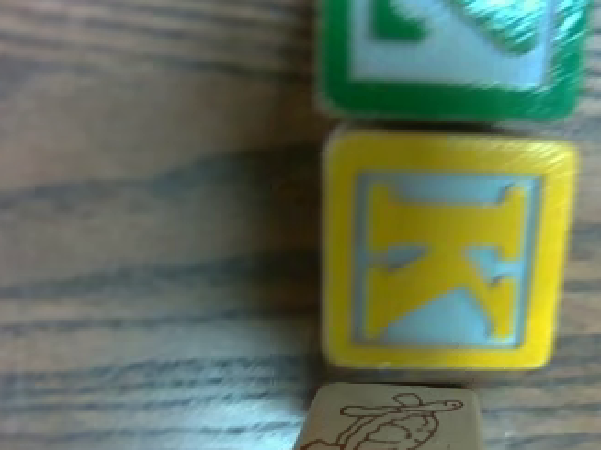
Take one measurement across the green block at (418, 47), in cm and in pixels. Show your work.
Real span: about 2.9 cm
Opposite edges: (320, 47), (581, 47)
Span in the image = 581 - 320 = 261 px
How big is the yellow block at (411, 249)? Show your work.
Real span: about 3.0 cm
Opposite edges: (326, 247), (563, 255)
Span in the image = sqrt((563 - 326)^2 + (255 - 247)^2) = 237 px
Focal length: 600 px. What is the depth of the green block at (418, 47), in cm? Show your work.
Distance from the camera = focal length * real span / span in the image = 600 * 2.9 / 261 = 6.7 cm
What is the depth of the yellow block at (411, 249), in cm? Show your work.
Distance from the camera = focal length * real span / span in the image = 600 * 3.0 / 237 = 7.6 cm
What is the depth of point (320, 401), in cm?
10.4
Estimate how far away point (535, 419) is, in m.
0.118
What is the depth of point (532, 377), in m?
0.114
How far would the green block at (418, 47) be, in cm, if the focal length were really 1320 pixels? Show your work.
Distance from the camera = focal length * real span / span in the image = 1320 * 2.9 / 261 = 14.7 cm
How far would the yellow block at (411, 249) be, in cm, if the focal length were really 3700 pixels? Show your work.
Distance from the camera = focal length * real span / span in the image = 3700 * 3.0 / 237 = 46.8 cm
